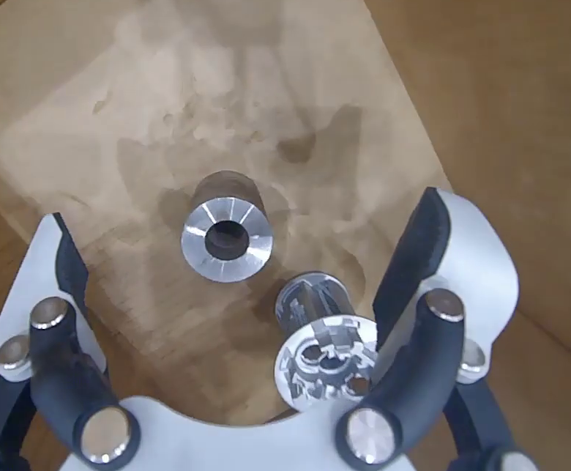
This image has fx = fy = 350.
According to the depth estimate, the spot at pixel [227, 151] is 19 cm from the camera.
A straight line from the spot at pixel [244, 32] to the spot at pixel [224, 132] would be 5 cm long.
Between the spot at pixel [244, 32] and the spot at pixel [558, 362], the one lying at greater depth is the spot at pixel [558, 362].
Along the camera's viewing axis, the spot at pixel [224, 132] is 18 cm out.
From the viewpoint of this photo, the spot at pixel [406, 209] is 22 cm away.
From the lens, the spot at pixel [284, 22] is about 16 cm away.
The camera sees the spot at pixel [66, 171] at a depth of 18 cm.
